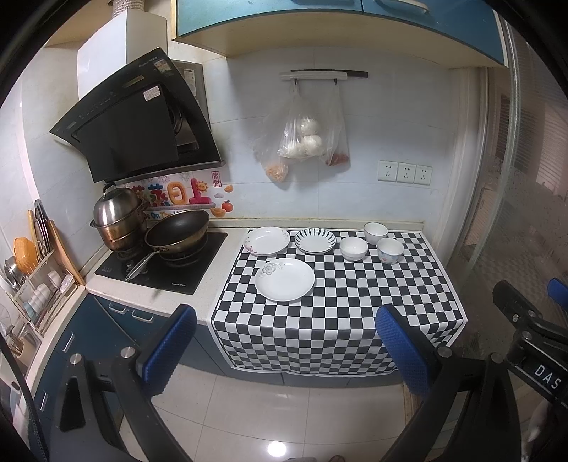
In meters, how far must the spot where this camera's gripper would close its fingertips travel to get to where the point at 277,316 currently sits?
0.53

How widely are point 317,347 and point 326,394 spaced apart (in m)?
0.68

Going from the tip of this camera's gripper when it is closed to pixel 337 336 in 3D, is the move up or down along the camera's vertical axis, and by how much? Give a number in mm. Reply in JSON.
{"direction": "down", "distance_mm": 236}

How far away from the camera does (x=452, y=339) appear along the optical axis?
55.9cm

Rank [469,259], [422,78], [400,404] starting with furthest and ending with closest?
1. [400,404]
2. [469,259]
3. [422,78]

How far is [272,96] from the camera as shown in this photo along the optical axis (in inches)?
27.15

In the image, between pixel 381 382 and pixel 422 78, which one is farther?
pixel 381 382

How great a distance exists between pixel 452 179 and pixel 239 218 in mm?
998

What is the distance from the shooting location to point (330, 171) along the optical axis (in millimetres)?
853

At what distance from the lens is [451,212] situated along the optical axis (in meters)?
0.71

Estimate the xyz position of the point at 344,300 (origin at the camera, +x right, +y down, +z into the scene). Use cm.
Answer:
(18.7, 18.7, 65.5)

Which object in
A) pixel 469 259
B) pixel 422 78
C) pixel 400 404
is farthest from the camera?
pixel 400 404

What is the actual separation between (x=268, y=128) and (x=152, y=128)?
1.424 ft

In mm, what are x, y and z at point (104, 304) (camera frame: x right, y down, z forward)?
(-907, 314, 771)

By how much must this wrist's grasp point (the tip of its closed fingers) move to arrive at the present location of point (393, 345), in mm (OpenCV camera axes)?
(56, 19, -37)

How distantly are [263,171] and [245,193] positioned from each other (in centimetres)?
14.1

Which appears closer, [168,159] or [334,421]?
[168,159]

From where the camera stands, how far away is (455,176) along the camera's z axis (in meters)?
0.65

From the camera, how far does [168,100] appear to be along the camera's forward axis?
541 millimetres

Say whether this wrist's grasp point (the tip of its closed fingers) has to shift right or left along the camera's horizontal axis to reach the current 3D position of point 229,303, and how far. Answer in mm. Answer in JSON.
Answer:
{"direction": "left", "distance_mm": 182}

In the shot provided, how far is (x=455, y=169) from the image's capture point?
2.086 ft

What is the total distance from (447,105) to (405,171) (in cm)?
36.9

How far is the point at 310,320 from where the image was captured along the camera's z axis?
0.61 meters

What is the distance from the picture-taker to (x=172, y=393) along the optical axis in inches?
38.53

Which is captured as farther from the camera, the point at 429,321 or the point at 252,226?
the point at 252,226

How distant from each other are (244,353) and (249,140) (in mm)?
818

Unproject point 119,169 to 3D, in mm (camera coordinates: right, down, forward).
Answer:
(-750, -324, 728)
